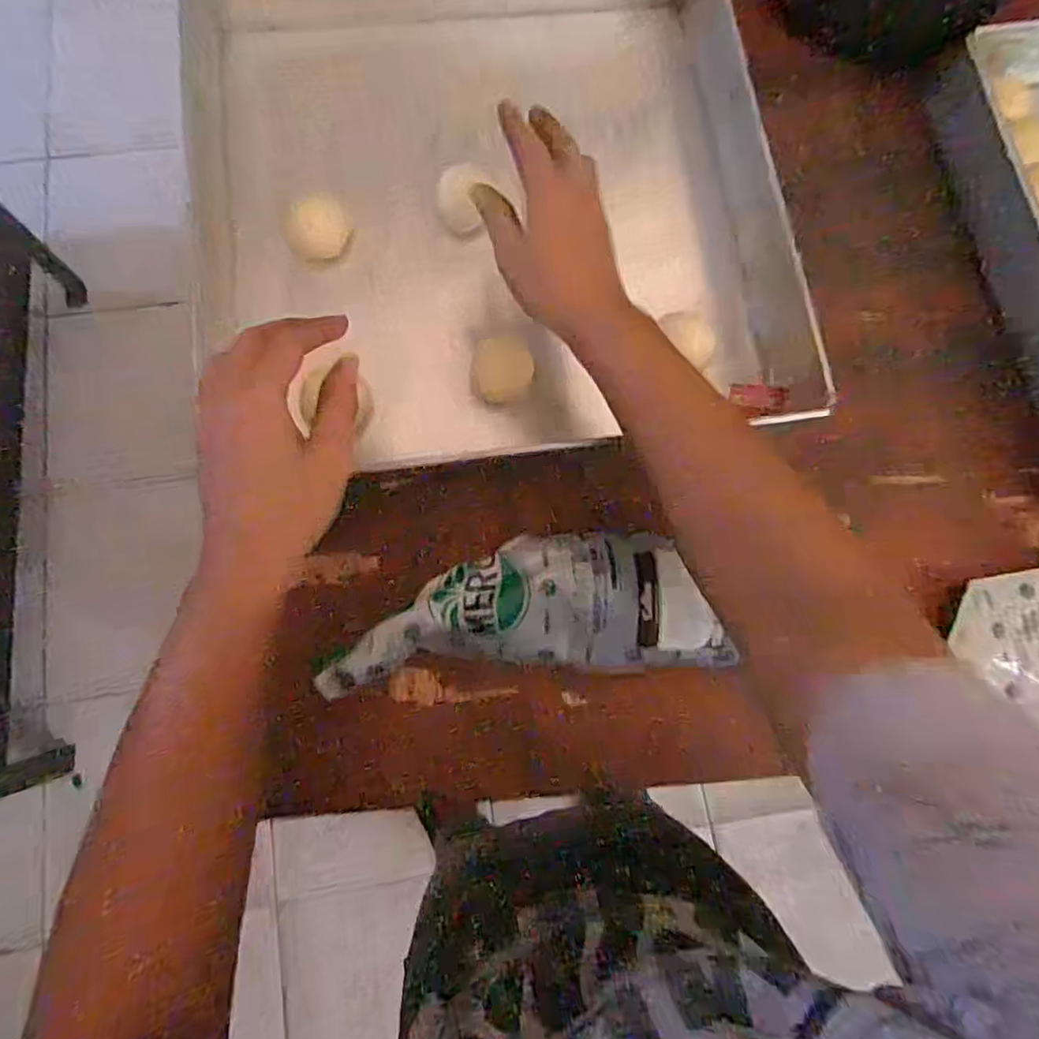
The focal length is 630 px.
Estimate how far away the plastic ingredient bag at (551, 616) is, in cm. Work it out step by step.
Endpoints: (314, 677), (732, 642)
Physical size ≈ 25.7 cm
Size in the image = √((732 - 314)² + (677 - 642)²) = 419 px
Depth = focal length · physical size / size in the image = 630 · 25.7 / 419 = 38.6 cm
